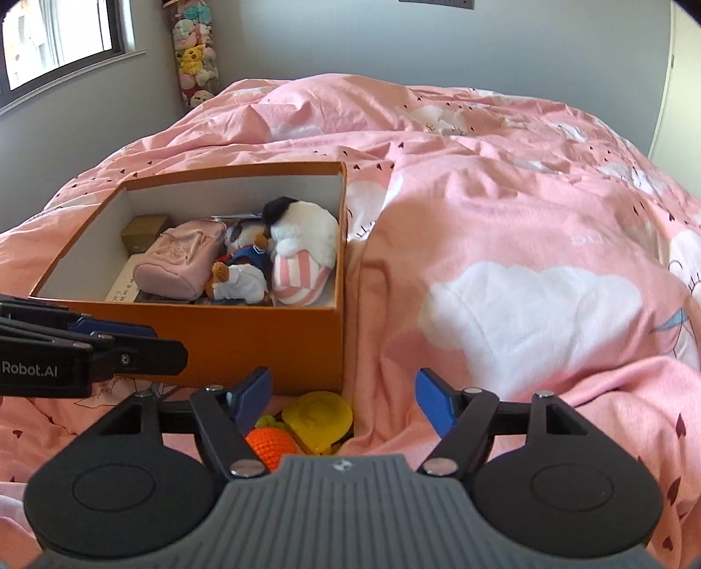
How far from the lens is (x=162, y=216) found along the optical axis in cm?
37.8

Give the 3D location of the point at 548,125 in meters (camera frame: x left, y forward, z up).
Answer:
(-0.669, 0.827, 0.557)

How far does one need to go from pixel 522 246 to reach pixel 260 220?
0.888ft

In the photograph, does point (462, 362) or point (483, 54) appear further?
point (483, 54)

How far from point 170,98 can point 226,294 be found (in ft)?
6.82

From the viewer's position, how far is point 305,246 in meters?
0.32

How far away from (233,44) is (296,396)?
226.9 centimetres

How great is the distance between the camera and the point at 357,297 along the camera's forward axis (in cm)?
30.9

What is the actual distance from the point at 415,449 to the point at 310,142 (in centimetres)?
59.5

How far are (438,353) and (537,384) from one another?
0.08 metres

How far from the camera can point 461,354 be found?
0.22 metres

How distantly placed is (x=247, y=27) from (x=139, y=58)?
709mm

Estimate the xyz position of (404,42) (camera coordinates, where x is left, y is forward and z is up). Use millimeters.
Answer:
(-346, 1480, 1473)

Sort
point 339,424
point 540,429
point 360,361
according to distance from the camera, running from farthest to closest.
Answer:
point 360,361, point 339,424, point 540,429

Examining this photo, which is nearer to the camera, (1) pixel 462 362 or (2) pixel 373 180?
(1) pixel 462 362

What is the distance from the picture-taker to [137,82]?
1.31 metres

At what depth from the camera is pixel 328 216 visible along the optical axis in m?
0.35

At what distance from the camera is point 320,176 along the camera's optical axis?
35.4cm

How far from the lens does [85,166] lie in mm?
1164

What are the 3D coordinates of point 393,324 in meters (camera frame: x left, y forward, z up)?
(-0.039, 0.260, -0.024)

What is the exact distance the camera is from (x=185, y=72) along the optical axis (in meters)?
1.55

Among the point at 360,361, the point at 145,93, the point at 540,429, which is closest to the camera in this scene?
the point at 540,429

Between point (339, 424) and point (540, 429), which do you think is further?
point (339, 424)
